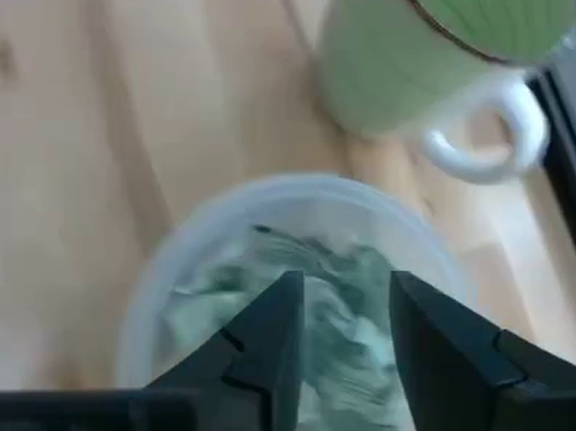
Is the cup seen at <432, 58> more in the foreground than the point at <273, 245>? Reply YES or NO.
Answer: NO
What's the distance to the point at <10, 54> from the camera position? A rough figure will do.
Answer: 21 centimetres
What's the depth to the point at <527, 69>? A rough figure will do.
Answer: 16 centimetres
